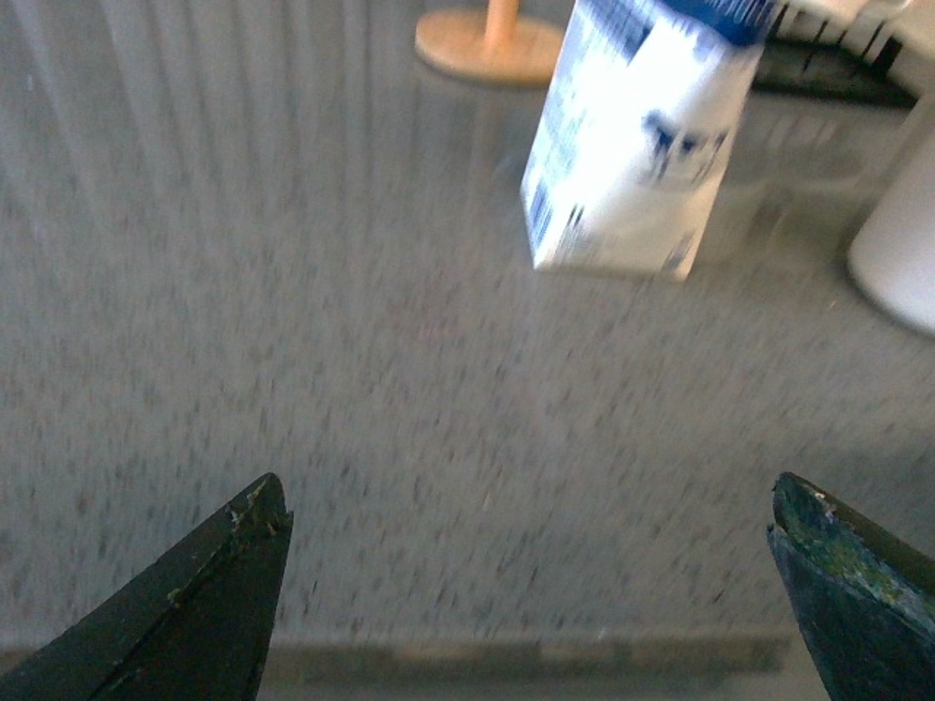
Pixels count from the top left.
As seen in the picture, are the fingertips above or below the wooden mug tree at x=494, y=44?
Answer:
below
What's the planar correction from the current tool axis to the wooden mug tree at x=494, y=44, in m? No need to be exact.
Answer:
right by 0.01; up by 0.06
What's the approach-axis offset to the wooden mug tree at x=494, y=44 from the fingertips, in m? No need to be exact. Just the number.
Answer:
0.42
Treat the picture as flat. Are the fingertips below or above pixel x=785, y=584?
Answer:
above
